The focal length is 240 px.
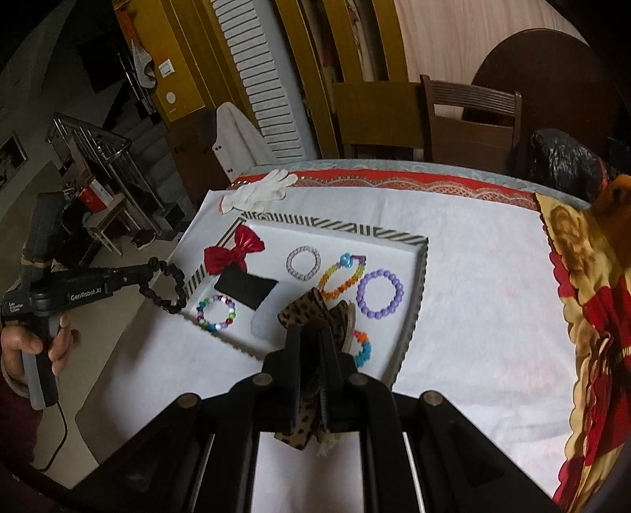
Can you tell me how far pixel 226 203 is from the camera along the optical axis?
0.538 meters

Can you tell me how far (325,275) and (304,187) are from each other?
9.98 inches

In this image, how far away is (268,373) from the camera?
0.274 ft

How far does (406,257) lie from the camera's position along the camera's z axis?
329mm

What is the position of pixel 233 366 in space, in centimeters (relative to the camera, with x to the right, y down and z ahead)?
(-9.5, 12.9, 29.5)

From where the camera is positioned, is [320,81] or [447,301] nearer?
[447,301]

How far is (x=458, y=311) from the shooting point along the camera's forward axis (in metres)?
0.263

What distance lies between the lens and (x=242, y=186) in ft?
1.836

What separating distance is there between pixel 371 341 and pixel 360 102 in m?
0.861

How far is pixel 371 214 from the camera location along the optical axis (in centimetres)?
40.6

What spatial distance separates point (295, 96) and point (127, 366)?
1179mm

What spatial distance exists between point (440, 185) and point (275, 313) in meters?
0.405

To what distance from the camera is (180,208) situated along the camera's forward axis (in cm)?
210.9

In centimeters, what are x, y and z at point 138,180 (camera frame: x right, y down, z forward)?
(-161.6, -87.0, 181.8)

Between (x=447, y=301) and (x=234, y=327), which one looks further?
(x=234, y=327)

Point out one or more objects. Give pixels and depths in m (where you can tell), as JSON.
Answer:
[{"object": "black fabric scrunchie", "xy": [168, 290], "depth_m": 0.421}, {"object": "striped-rim white tray", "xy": [418, 276]}]

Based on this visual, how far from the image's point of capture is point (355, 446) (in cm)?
20.2

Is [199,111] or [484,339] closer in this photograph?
[484,339]
